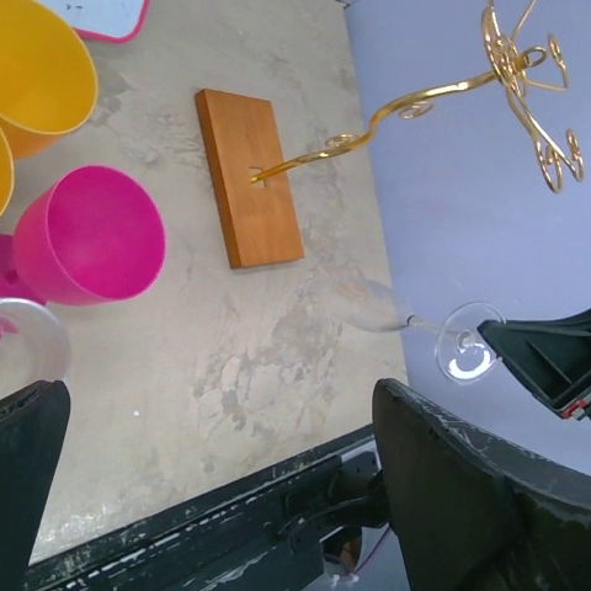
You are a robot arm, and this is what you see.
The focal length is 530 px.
* **gripper approach offset of the pink cup at 83,253:** 211 millimeters
* **sideways alignment to the pink cup at 83,253:** 113 millimeters to the left
